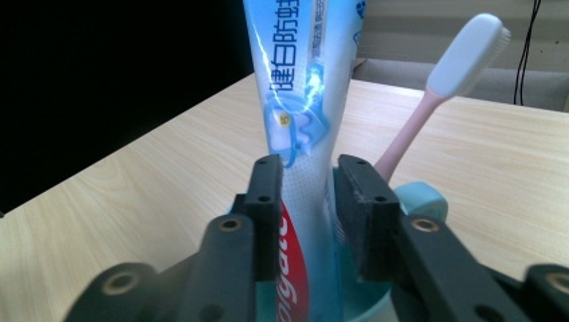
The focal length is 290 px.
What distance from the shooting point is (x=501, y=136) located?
0.289 metres

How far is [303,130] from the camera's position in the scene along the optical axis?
9.5 centimetres

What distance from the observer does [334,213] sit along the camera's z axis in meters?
0.098

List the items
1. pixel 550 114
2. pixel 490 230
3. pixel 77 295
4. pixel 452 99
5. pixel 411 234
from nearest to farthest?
1. pixel 411 234
2. pixel 490 230
3. pixel 77 295
4. pixel 550 114
5. pixel 452 99

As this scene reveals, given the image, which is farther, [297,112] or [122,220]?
[122,220]

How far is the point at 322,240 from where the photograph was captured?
9.4 cm

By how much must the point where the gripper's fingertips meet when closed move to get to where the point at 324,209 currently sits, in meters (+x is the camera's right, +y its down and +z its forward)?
(0.004, 0.010, -0.017)

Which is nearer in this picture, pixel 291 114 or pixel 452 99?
pixel 291 114

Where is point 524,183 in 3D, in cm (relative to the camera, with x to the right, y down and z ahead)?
(19.9, 1.9, 24.0)

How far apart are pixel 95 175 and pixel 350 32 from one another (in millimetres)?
422

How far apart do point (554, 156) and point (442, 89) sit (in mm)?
254

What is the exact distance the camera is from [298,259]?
0.091m

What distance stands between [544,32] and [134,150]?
1.332 m

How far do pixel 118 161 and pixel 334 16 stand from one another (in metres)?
0.414

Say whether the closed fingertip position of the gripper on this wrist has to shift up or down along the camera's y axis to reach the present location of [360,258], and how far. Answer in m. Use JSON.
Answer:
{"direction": "down", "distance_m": 0.021}

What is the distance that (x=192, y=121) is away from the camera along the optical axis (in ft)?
1.525

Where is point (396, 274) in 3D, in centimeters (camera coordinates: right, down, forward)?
(2.8, 2.8, 7.2)

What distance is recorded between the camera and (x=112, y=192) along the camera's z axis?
1.180 ft

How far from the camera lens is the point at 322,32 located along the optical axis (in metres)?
0.092

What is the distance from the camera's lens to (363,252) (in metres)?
0.078

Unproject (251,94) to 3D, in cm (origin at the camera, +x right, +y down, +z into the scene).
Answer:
(-5.5, -11.2, 49.5)

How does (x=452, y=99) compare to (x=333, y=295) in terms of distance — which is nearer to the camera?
(x=333, y=295)

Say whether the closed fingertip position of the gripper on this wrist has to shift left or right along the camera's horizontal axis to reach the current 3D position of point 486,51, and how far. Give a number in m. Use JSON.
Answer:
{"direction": "right", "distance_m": 0.046}

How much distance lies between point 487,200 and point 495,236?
0.117 ft

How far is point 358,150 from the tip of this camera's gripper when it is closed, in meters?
0.219

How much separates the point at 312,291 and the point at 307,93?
61 millimetres

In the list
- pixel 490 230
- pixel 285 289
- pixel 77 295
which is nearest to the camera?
pixel 285 289
